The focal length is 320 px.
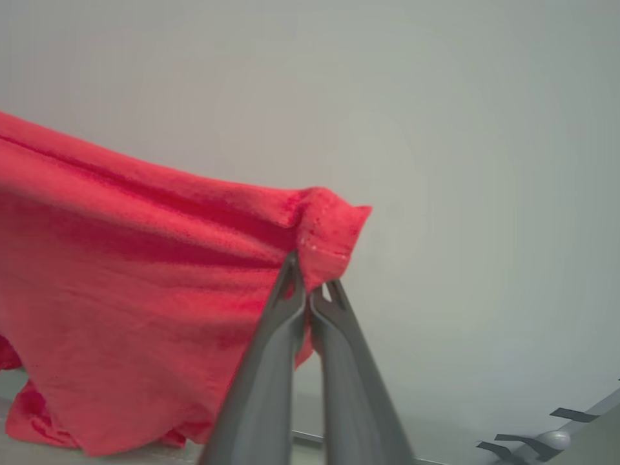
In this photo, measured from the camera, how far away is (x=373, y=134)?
0.232 m

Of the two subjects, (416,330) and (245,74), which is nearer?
(245,74)

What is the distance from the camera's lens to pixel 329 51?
8.05 inches

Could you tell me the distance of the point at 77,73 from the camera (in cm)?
21.7

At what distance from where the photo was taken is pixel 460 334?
1.123 ft

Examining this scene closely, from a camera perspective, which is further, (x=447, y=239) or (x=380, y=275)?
(x=380, y=275)

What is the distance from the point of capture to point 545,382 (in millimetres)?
381

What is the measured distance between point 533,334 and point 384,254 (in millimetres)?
194

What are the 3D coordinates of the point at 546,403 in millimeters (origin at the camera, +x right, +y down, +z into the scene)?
(303, 219, 405)

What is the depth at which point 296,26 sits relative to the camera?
19.7 centimetres

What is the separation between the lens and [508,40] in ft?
0.642

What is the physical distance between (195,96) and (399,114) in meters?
0.146

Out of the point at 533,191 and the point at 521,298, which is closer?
the point at 533,191

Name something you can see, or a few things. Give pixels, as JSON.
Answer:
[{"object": "garment", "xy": [97, 278]}]

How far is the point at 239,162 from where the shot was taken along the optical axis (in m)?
0.249

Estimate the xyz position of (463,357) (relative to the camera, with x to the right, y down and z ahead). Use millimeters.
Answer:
(173, 141, 362)

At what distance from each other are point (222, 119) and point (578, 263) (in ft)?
1.074

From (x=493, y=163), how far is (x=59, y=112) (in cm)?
33.5
